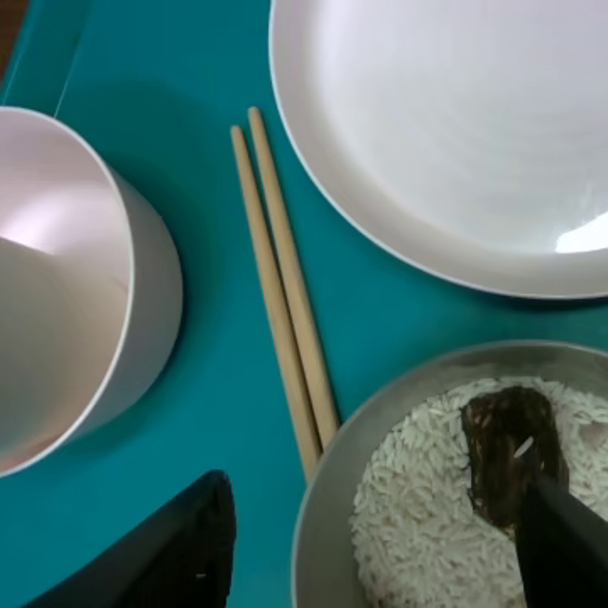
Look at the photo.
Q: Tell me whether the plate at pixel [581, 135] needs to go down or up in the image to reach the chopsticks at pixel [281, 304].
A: down
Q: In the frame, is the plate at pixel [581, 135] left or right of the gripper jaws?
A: right
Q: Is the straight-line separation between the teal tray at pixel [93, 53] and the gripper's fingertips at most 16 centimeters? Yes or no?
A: no
